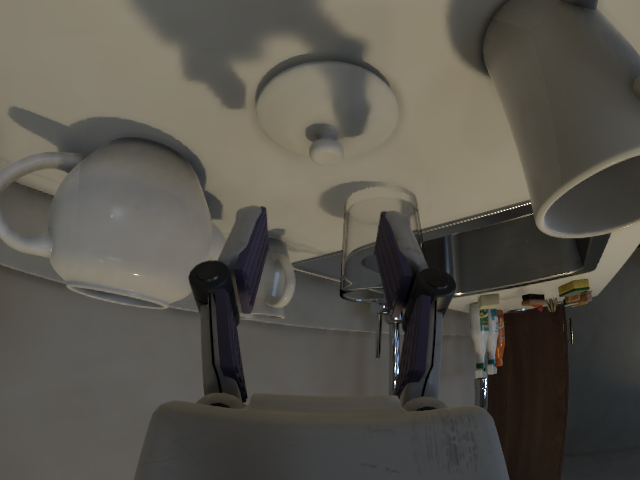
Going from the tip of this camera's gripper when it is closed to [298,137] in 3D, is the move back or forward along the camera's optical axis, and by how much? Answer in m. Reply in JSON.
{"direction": "forward", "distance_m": 0.041}

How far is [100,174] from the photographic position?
160mm

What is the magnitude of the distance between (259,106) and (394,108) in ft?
0.254

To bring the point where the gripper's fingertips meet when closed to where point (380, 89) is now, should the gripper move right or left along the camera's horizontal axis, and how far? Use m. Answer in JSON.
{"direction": "right", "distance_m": 0.031}

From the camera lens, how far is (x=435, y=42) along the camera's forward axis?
0.417 ft

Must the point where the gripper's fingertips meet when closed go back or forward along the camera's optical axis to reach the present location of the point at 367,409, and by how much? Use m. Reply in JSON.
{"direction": "back", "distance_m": 0.080}

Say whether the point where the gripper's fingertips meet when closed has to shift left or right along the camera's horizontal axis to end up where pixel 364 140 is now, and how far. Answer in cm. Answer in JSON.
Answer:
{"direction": "right", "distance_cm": 2.6}

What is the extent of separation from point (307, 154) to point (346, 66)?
0.246ft

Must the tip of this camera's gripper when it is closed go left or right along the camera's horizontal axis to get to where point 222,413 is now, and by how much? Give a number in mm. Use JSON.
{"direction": "left", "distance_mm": 20}

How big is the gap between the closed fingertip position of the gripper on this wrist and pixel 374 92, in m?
0.086

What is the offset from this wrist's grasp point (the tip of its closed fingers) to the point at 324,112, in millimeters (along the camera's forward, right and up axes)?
(20, 1, 71)

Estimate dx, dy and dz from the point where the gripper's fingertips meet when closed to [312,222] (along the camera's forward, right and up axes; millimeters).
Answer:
(215, -10, 23)

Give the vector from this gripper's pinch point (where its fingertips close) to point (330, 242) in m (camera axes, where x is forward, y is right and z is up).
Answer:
(0.277, 0.013, -0.001)

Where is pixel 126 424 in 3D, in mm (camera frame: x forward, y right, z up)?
(290, -244, -233)

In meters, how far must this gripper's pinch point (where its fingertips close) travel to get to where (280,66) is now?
0.100

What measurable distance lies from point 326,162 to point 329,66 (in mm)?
53

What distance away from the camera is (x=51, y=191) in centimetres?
27.0

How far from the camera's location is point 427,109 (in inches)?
6.89

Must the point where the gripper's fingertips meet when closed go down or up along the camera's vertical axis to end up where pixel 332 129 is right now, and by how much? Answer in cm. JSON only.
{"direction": "up", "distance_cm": 6.5}

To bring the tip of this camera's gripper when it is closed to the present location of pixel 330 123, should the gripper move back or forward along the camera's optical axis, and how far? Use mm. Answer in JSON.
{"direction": "forward", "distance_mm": 27}
